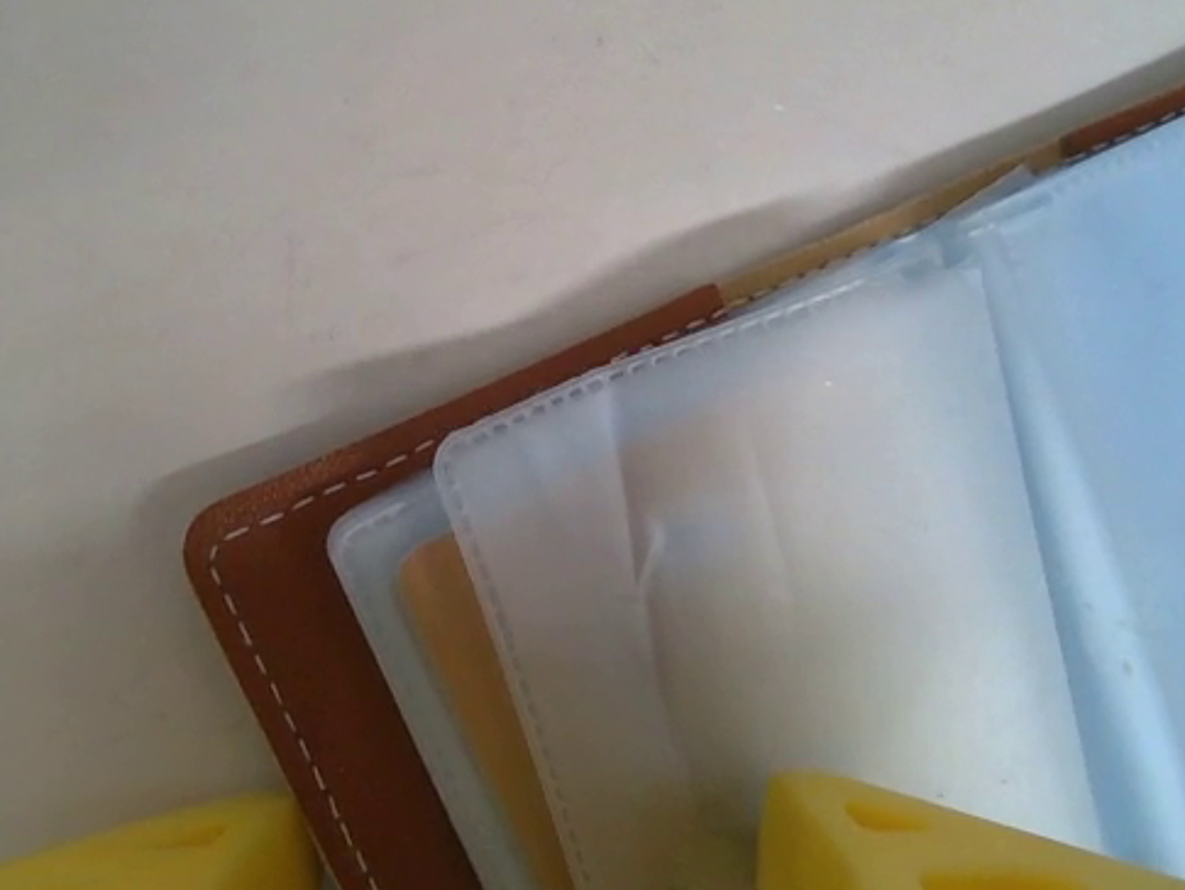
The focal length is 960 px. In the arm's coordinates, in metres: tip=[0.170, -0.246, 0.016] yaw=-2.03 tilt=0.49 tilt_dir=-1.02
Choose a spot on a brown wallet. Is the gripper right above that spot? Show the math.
Brown wallet: pixel (260, 573)
Spot straight below the gripper: (530, 821)
Gap right in the image ≈ -0.025 m
Gap up in the image ≈ 0.026 m
Image right, in the arm's axes = (cos(yaw), sin(yaw)) = (cos(-2.03), sin(-2.03)) = (-0.443, -0.896)
Image up, in the arm's axes = (-sin(yaw), cos(yaw)) = (0.896, -0.443)
Move = gap right × image right + gap up × image up = -0.025 × (-0.443, -0.896) + 0.026 × (0.896, -0.443) = (0.034, 0.011) m
New position = tip + move = (0.170, -0.246) + (0.034, 0.011) = (0.204, -0.235) m
Distance to move = √(0.034² + 0.011²) = 0.036 m
Lined up (within 0.02 m)? 0.036 ≥ 0.02, so no
